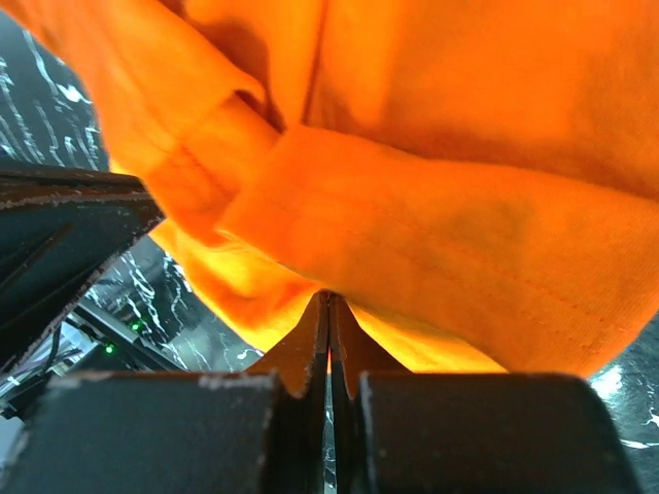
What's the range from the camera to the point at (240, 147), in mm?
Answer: approximately 126 millimeters
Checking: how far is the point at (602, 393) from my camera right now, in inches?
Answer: approximately 5.3 inches
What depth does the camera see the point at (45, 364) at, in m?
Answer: approximately 0.469 meters
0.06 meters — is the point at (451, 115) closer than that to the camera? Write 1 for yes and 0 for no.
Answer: 0
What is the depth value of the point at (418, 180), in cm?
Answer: approximately 10.7 centimeters
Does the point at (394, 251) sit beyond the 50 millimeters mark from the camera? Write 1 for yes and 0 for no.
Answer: 1
